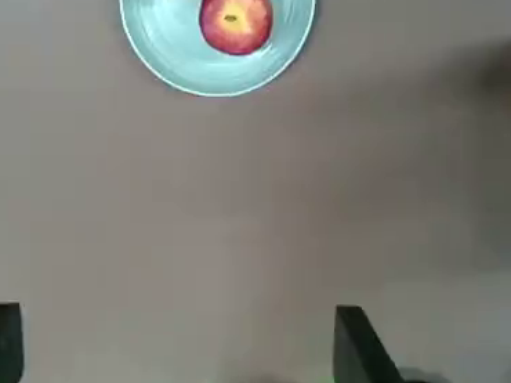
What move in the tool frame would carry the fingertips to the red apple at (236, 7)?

2.8 centimeters right, 13.0 centimeters up and 36.5 centimeters forward

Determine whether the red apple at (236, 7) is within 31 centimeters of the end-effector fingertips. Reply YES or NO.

NO

